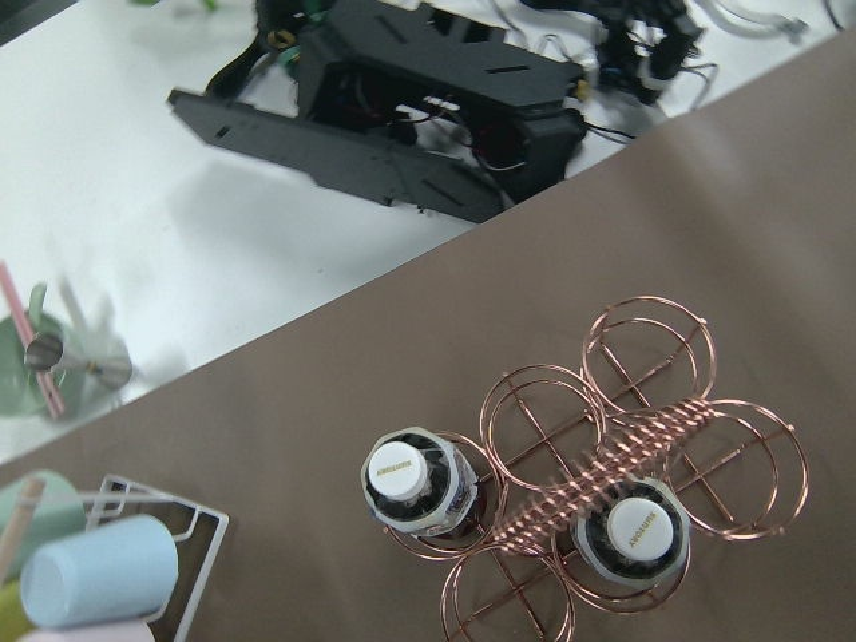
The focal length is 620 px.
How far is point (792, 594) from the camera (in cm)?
47.2
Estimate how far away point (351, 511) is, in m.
0.553
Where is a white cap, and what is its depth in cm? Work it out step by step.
Position in the image: (396, 467)
Edge pixels: (371, 457), (425, 484)
Size in the image = sqrt((425 - 371)**2 + (484 - 457)**2) = 60 px
Actual size ~ 3.3 cm
Depth = focal length * actual size / size in the image = 620 * 3.3 / 60 = 34.1 cm
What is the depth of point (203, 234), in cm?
76.8
